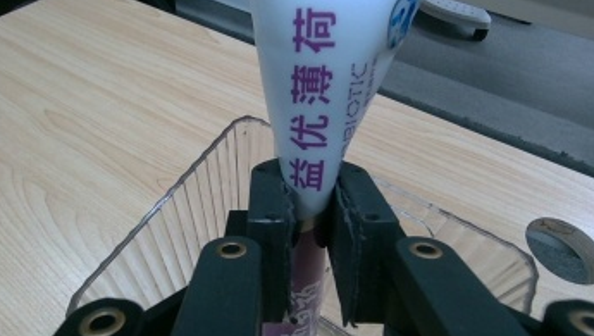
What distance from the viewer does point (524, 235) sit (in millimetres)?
267

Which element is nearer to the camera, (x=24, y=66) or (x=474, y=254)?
(x=474, y=254)

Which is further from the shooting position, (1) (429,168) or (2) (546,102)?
(2) (546,102)

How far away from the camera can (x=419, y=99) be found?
1.331 meters

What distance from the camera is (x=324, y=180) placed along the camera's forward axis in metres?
0.088

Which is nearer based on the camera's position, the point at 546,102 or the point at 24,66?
the point at 24,66

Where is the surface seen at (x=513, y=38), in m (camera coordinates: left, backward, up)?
(-0.939, -1.680, 0.562)

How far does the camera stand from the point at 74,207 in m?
0.236

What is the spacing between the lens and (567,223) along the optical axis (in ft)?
0.915

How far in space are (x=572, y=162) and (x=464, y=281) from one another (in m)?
1.405

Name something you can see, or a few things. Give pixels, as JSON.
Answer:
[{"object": "clear plastic tray", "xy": [167, 226]}, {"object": "white tube", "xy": [331, 64]}]

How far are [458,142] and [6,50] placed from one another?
42.2cm

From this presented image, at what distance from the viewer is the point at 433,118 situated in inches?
13.31

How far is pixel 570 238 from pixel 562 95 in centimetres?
143.5

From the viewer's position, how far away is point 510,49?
161.8 centimetres

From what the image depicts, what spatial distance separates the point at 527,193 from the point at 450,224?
0.697 feet

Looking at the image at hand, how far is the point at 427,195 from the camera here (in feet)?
0.917

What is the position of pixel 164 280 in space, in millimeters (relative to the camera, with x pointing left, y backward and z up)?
(49, -135, -41)
